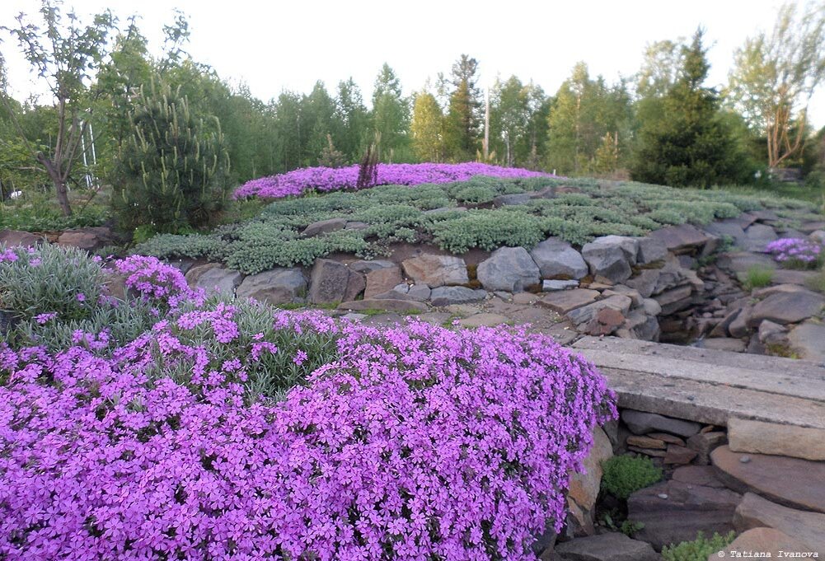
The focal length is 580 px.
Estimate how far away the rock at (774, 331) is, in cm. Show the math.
Edges: (758, 329), (788, 329)
Physical size: about 25.7 cm
Apparent size = 788 - 758 = 30 px
Depth = focal length * physical size / apparent size = 580 * 25.7 / 30 = 496.9 cm
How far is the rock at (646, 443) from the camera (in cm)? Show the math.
Edges: (626, 441), (666, 444)
Physical size: about 19.4 cm
Apparent size = sqrt((666 - 626)^2 + (444 - 441)^2) = 40 px
Depth = focal length * physical size / apparent size = 580 * 19.4 / 40 = 281.3 cm
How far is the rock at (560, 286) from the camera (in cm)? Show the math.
Edges: (542, 285), (579, 285)
Physical size: about 35.7 cm
Apparent size = 579 - 542 = 37 px
Depth = focal length * physical size / apparent size = 580 * 35.7 / 37 = 559.6 cm
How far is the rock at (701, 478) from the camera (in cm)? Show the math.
Edges: (670, 478), (724, 485)
Physical size: about 23.8 cm
Apparent size = sqrt((724 - 670)^2 + (485 - 478)^2) = 54 px
Depth = focal length * physical size / apparent size = 580 * 23.8 / 54 = 255.6 cm
